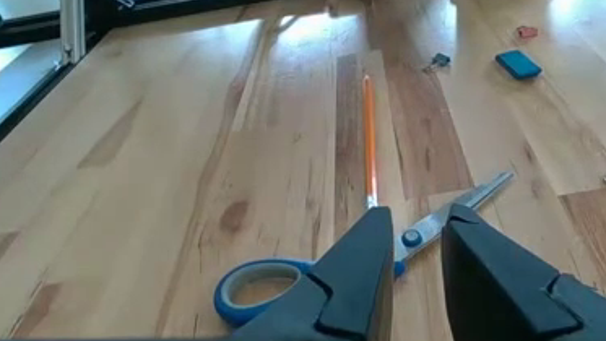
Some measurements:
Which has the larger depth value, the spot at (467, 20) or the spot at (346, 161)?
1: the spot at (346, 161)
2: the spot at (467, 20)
2
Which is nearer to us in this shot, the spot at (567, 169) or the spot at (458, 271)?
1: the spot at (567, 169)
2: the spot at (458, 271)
2
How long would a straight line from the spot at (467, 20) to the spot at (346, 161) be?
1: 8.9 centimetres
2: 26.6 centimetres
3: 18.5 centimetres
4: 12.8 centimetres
2
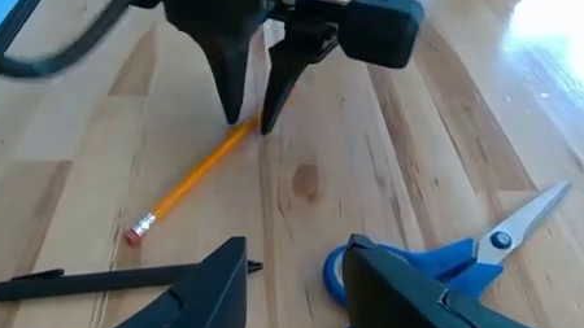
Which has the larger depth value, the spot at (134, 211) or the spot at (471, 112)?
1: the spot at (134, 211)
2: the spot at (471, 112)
2
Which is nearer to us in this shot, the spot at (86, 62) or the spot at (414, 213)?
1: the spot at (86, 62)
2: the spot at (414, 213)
2
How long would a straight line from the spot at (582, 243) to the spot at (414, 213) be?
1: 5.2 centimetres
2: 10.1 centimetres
2
